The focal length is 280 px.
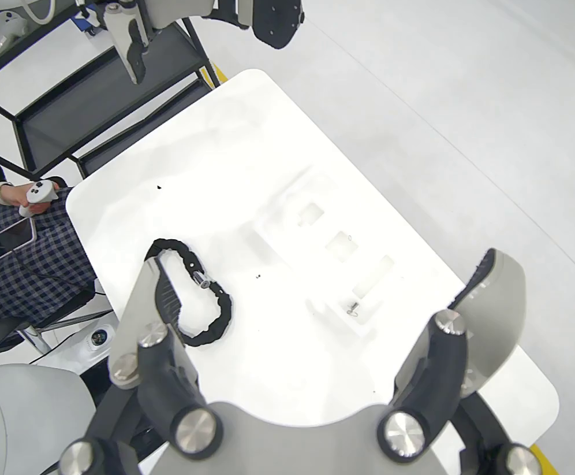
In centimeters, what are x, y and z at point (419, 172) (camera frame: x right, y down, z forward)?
(59.4, -29.5, 119.8)

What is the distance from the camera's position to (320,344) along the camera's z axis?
51.5 centimetres

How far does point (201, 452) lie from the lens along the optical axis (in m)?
0.06

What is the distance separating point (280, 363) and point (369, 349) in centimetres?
17.1

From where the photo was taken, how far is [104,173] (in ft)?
2.28

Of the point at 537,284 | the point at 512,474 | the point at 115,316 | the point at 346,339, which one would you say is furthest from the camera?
the point at 537,284

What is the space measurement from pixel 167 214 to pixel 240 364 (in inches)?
14.25

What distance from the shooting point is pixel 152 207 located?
0.65 metres

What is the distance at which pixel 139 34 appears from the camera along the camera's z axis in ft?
0.66

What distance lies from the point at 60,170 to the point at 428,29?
2114 millimetres

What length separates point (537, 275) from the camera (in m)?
1.00

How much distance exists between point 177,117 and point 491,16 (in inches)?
71.66

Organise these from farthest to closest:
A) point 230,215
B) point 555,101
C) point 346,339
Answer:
point 555,101 → point 230,215 → point 346,339

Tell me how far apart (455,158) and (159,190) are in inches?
47.54

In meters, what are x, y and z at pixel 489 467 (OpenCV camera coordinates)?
(0.053, 0.061, 0.062)

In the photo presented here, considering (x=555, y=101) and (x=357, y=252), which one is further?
(x=555, y=101)

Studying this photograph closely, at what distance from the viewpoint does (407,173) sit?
3.960 ft

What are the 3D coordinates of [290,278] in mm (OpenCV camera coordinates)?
(4, 83, 558)

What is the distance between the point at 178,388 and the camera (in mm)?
73

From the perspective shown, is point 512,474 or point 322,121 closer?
point 512,474

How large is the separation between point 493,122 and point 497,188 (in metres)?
0.35

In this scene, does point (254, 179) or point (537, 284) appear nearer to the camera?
point (254, 179)

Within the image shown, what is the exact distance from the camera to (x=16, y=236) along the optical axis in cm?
73.0
